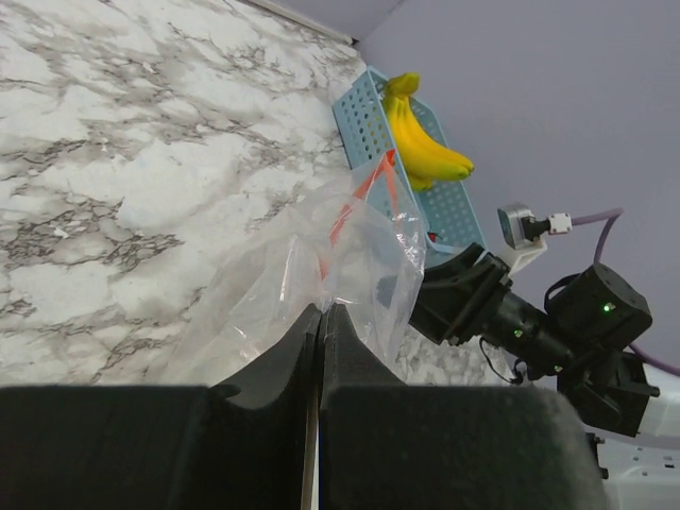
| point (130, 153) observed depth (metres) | 0.35 |
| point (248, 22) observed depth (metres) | 0.57 |
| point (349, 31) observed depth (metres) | 0.82 |
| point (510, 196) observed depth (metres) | 0.76 |
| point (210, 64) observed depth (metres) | 0.47 |
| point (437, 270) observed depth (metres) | 0.45 |
